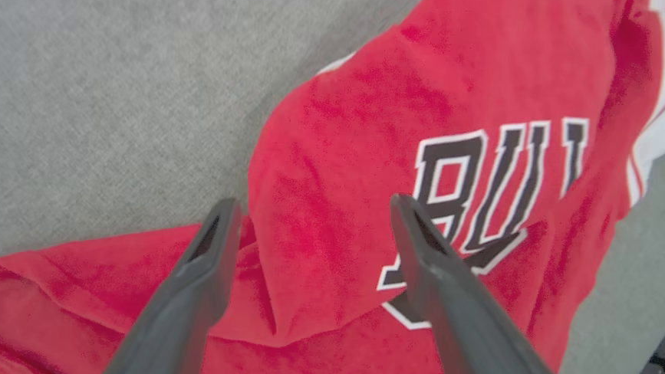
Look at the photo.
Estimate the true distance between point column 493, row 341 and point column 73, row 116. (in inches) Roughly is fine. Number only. 8
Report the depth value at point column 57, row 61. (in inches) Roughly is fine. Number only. 7
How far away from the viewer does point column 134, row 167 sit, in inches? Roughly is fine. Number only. 7
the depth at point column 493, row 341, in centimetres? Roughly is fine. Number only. 6
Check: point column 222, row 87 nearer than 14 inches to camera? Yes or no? yes
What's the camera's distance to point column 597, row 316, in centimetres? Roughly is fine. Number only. 22
